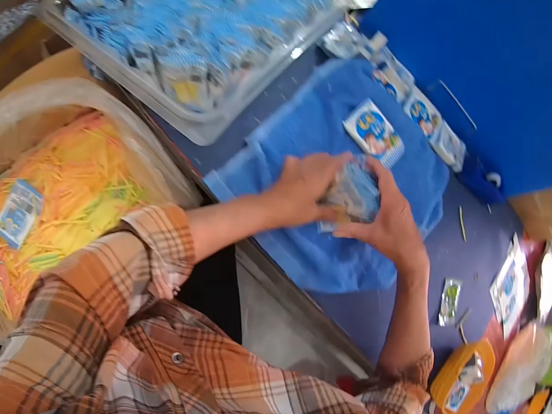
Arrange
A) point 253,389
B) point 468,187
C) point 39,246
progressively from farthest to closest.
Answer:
point 468,187, point 39,246, point 253,389

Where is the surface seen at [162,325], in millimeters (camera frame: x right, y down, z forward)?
(-115, 125, 253)

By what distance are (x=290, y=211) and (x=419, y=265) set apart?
184 millimetres

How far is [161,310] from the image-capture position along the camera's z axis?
0.337 meters

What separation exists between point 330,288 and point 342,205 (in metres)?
0.126

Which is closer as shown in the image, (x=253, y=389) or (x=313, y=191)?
(x=253, y=389)

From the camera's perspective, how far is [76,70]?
291 mm

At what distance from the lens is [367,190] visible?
343 millimetres

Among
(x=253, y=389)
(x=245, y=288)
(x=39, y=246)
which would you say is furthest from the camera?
(x=245, y=288)

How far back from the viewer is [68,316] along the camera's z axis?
150 millimetres

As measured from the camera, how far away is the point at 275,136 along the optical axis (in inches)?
16.51

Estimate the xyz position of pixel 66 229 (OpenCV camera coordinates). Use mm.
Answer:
(-328, 41, 348)

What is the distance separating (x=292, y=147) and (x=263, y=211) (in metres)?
0.154

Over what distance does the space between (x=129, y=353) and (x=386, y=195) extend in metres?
0.331

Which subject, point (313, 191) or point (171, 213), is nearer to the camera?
point (171, 213)

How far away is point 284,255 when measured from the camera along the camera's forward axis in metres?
0.399

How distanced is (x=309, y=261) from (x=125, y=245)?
0.257 meters

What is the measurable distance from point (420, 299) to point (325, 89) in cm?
36.0

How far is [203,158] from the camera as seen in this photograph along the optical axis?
1.246ft

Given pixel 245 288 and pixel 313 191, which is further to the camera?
pixel 245 288

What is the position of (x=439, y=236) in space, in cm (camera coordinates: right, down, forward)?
(35.2, 6.6, 52.3)

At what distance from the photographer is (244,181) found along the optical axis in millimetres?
391

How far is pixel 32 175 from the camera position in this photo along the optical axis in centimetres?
33.0
